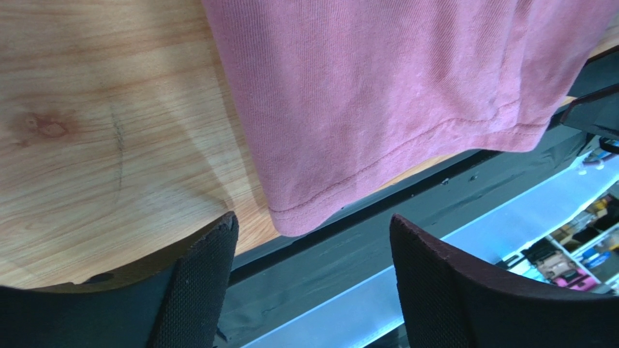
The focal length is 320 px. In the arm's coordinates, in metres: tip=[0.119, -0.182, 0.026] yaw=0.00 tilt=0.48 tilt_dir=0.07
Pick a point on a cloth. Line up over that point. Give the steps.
Cloth: pixel (379, 85)
Going straight down, the gripper lands at: (309, 211)
Offset right in the picture ≈ 0.037 m
Offset up in the picture ≈ 0.053 m
Picture right, in the arm's axes = (cos(yaw), sin(yaw)) = (cos(0.00), sin(0.00)) = (1.000, 0.000)
Picture up, in the arm's axes = (-sin(yaw), cos(yaw)) = (0.000, 1.000)
Move = offset right × picture right + offset up × picture up = 0.037 × (1.000, 0.000) + 0.053 × (0.000, 1.000) = (0.037, 0.053) m
Goal = tip + move = (0.119, -0.182) + (0.037, 0.053) = (0.156, -0.129) m
Length of the move = √(0.037² + 0.053²) = 0.065 m
Already lined up (within 0.02 m)? 0.065 ≥ 0.02, so no
